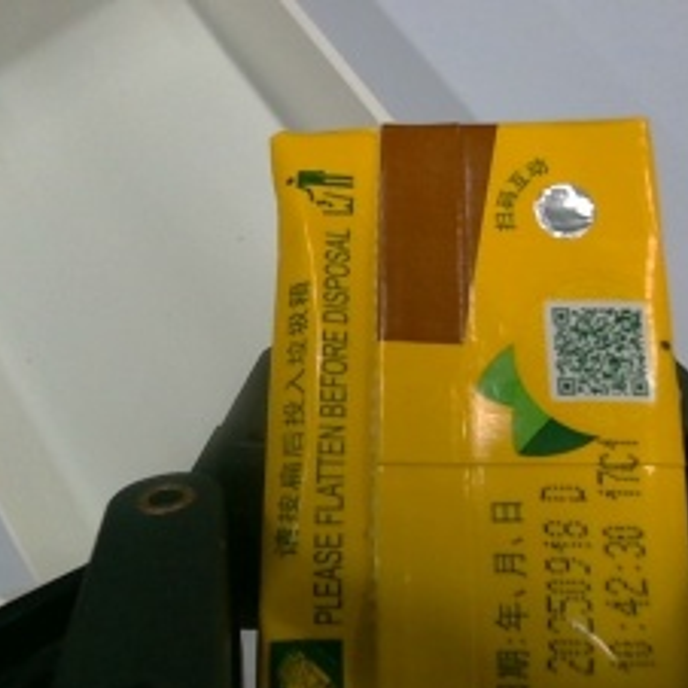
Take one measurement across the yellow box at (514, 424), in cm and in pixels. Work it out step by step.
Physical span ≈ 4.7 cm
Edge pixels: (269, 424), (680, 424)
Span in pixels = 680 − 269 = 411 px
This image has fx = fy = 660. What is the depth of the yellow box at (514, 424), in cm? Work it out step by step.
Depth = focal length × physical span ÷ span in pixels = 660 × 4.7 ÷ 411 = 7.5 cm
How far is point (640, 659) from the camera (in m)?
0.069
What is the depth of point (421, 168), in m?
0.080
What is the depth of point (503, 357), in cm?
7.6
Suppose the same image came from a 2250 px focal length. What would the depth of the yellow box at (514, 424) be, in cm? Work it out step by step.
Depth = focal length × physical span ÷ span in pixels = 2250 × 4.7 ÷ 411 = 25.7 cm
